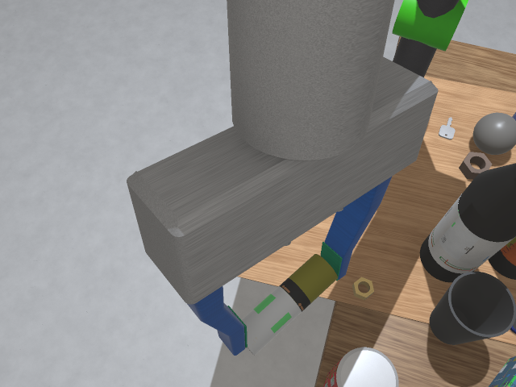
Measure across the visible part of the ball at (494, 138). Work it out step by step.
Actual size ≈ 6.4 cm
Opposite edges: (494, 113), (494, 154)
Apparent size = 154 - 113 = 41 px
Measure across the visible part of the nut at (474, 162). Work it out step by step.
Actual size ≈ 4.5 cm
Opposite edges: (462, 172), (485, 155)
Apparent size = sqrt((485 - 462)^2 + (172 - 155)^2) = 29 px
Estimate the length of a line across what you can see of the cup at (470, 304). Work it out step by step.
Actual size ≈ 7.7 cm
Opposite edges: (464, 273), (477, 340)
Apparent size = sqrt((477 - 464)^2 + (340 - 273)^2) = 68 px
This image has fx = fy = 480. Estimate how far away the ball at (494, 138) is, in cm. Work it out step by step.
Depth = focal length * actual size / apparent size = 480 * 6.4 / 41 = 74.9 cm
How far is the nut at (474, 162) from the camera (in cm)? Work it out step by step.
Depth = focal length * actual size / apparent size = 480 * 4.5 / 29 = 74.5 cm
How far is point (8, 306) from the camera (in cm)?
159.4
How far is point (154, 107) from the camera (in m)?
1.990
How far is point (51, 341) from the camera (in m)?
1.542
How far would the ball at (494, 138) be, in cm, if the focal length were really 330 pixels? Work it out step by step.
Depth = focal length * actual size / apparent size = 330 * 6.4 / 41 = 51.5 cm
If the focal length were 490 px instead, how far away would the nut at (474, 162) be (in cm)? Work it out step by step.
Depth = focal length * actual size / apparent size = 490 * 4.5 / 29 = 76.0 cm
